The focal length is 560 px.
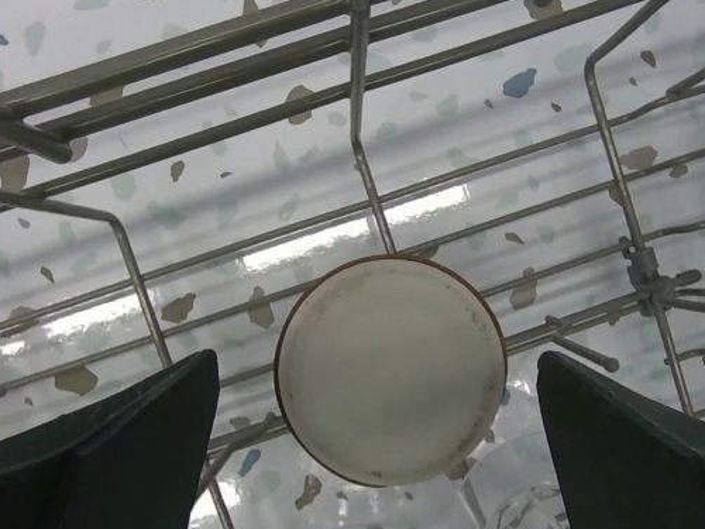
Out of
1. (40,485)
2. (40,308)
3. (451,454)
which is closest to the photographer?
(40,485)

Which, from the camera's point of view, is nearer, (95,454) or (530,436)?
(95,454)

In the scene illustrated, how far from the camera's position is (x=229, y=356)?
0.277 m

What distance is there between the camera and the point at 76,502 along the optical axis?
0.265 feet

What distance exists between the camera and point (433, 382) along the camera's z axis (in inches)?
6.03

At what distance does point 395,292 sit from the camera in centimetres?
15.5

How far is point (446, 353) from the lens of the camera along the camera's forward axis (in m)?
0.154

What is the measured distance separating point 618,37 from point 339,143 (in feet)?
0.426

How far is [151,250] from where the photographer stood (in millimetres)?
276

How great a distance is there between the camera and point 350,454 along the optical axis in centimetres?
15.2

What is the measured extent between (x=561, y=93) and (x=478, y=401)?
190 mm

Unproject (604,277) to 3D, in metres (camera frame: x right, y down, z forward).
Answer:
(0.130, 0.007, 0.280)

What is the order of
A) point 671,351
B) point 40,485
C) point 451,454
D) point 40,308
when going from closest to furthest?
point 40,485, point 451,454, point 671,351, point 40,308

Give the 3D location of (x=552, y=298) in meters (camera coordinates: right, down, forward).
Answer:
(0.102, 0.017, 0.279)

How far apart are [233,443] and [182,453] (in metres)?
0.159

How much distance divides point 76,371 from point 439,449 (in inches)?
7.95

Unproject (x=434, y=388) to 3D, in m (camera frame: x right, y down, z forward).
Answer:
(0.023, 0.035, 0.153)

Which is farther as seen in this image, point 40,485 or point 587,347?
point 587,347

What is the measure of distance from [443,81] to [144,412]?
8.91 inches

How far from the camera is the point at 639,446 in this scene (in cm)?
8.7

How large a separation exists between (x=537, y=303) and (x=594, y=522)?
184mm

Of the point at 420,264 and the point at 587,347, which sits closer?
the point at 420,264

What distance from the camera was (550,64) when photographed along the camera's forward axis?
27.9 cm
